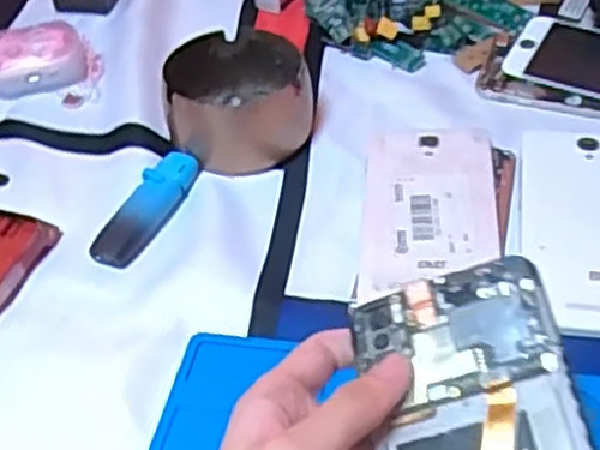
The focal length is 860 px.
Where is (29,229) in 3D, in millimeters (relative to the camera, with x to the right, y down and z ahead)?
(-145, 3, 466)

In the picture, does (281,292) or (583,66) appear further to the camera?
(583,66)

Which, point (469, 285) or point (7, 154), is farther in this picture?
point (7, 154)

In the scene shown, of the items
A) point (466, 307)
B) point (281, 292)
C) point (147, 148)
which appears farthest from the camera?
point (147, 148)

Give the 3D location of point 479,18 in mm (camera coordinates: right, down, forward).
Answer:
(126, -144, 596)

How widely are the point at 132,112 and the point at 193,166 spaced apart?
6.9 cm

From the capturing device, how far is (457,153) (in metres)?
0.485

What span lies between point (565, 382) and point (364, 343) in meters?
0.073

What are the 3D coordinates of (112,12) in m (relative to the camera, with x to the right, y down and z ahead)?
(-0.140, -0.159, 0.647)

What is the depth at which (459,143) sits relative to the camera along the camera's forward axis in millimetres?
492

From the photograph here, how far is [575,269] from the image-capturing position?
1.383 feet

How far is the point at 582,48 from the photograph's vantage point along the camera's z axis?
1.843ft

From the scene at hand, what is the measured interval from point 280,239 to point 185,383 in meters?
0.100

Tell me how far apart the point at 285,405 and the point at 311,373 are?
0.019 meters

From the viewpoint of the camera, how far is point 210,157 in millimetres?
507

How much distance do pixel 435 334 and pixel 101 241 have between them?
22.6 centimetres

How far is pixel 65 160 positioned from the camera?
1.732 ft

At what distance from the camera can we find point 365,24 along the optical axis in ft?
1.936

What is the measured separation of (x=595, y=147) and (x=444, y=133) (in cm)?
8.7

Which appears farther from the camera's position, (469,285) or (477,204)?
(477,204)

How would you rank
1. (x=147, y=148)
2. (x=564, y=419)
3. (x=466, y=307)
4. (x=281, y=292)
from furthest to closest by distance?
1. (x=147, y=148)
2. (x=281, y=292)
3. (x=466, y=307)
4. (x=564, y=419)

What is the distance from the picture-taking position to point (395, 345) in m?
0.307

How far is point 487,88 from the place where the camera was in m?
0.547
